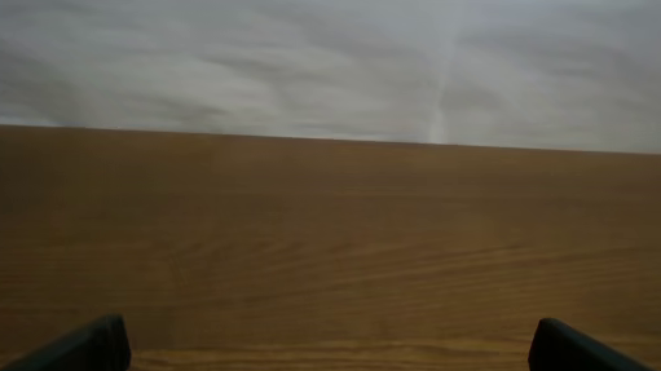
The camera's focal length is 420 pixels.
Which is the far one, the pale backdrop at pixel (334, 34) or the spot at (651, 259)? Format: JSON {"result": "pale backdrop at pixel (334, 34)"}
How far is the spot at (648, 338) from where the picture was taken? Give it in mm. Format: JSON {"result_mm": 349}
Does the camera see the spot at (347, 191) at a greater distance than the spot at (23, 330)? Format: JSON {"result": true}
Could you estimate how far the spot at (302, 131) is from the camera? Give it in mm. Format: JSON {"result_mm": 638}
